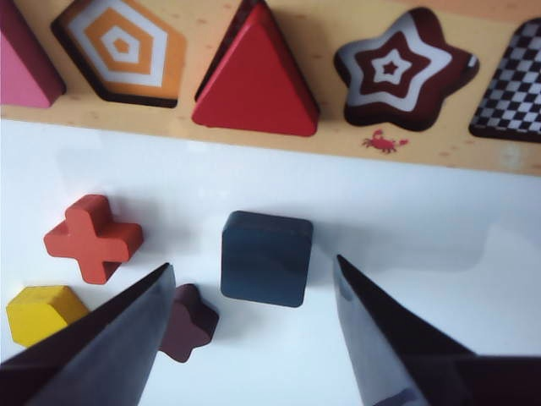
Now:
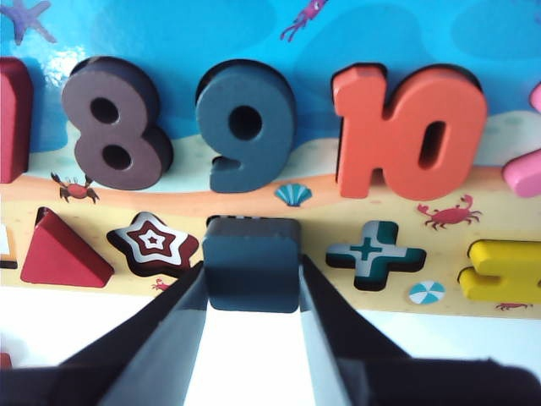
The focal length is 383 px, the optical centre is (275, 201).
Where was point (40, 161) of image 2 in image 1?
out of view
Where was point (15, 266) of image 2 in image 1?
[172, 105]
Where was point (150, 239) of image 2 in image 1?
[386, 67]
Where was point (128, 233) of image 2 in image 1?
[357, 55]
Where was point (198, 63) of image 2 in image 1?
out of view
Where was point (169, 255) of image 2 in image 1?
[403, 94]
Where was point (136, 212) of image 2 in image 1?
[406, 9]
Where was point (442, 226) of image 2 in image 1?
out of view
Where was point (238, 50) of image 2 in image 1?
out of view
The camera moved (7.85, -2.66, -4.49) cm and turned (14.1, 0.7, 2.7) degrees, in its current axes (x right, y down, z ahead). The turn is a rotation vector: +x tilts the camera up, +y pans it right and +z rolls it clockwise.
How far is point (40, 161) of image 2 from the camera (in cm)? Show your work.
In image 1: out of view, so can't triangulate
Estimated depth ~ 13.2 cm
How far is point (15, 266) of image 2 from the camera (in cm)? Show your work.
In image 1: (172, 105)
Lens distortion: small
Without the rotation = (172, 105) rotated by (-14.1, -0.7, -2.7) degrees = (168, 206)
Disparity in x = 168 - 15 = 153 px
Pixels from centre = 168 - 275 = -107 px
Depth = (focal length * move right - pixels from centre * move ahead) / disparity = (383 * 7.85 - (-107) * (-4.49)) / 153 = (3006.55 - 480.43) / 153 = 2526.12 / 153 = 16.5 cm
